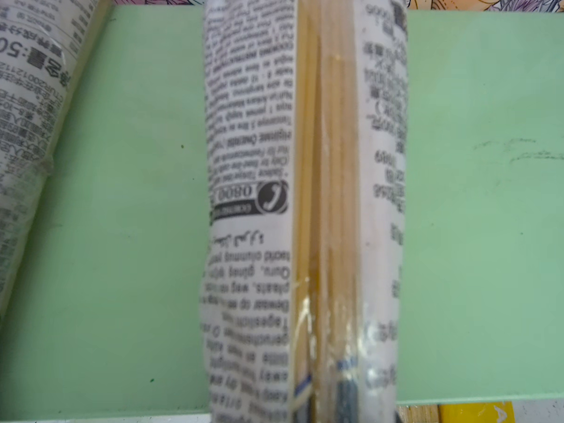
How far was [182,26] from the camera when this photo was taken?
0.183 m

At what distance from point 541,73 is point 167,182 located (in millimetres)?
206

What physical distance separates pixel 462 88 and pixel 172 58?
156 millimetres

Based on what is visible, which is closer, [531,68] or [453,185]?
[453,185]

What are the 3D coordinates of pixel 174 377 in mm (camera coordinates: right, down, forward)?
(-38, 56, 116)

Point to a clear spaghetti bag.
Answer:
(305,187)

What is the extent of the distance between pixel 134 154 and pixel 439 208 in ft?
0.465

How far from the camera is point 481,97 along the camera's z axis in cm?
16.0

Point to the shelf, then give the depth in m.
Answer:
(548, 187), 0.140 m

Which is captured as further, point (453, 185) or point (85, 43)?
point (85, 43)

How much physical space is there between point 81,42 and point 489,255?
21.1cm

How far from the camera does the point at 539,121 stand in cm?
15.4

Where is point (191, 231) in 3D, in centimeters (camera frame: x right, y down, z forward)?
(-3.8, 0.8, 13.7)

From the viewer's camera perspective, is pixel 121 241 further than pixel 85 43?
No

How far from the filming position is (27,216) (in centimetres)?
13.0

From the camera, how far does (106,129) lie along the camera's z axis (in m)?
0.157

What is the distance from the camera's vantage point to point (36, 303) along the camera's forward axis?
12.7 centimetres

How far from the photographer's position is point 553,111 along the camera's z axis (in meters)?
0.155

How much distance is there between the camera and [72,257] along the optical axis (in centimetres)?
13.4
